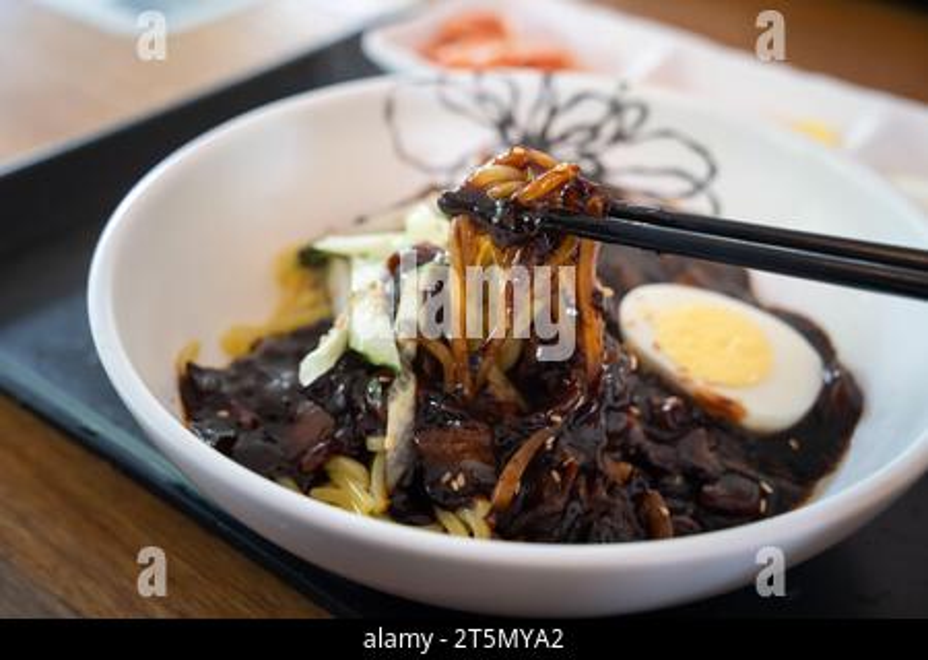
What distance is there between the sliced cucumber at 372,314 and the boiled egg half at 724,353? Just about 94 mm.
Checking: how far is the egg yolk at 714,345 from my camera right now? The camera is 377 mm from the egg yolk at 714,345.
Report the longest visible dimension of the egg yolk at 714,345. Looks like 32 mm.
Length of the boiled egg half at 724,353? Around 55 mm long.
